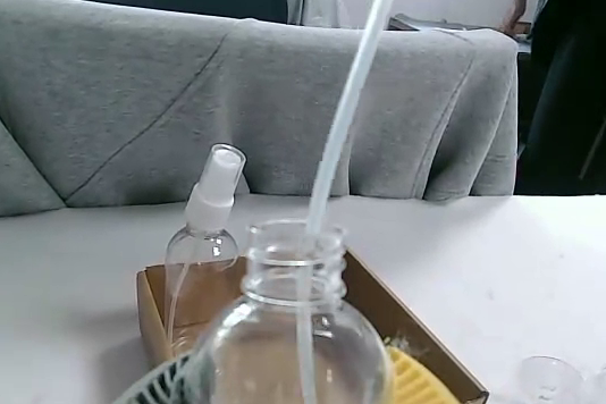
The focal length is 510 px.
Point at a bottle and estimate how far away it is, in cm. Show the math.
Position in the image: (201, 257)
Endpoints: (167, 248), (237, 252)
Size in pixels = sqrt((237 - 167)^2 + (252 - 248)^2) = 70 px
Real size ≈ 4.2 cm
Depth = focal length * real size / size in pixels = 510 * 4.2 / 70 = 30.6 cm
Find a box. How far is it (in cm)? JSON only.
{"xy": [395, 322], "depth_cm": 33.9}
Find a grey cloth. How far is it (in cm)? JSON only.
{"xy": [49, 103], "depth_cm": 38.3}
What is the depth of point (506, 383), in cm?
32.6
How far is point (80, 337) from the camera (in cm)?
34.2
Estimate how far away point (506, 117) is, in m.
0.516
